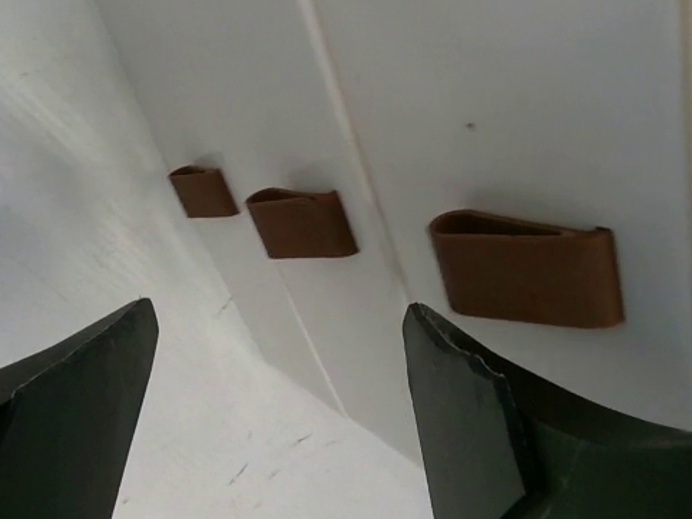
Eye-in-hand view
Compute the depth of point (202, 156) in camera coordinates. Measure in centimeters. 22.8
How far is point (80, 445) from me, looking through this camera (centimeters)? 9.9
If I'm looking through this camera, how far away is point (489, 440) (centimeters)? 8.8
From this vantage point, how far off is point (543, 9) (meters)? 0.104
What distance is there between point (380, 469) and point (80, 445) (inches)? 12.5
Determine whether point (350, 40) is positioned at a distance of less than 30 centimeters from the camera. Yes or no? yes
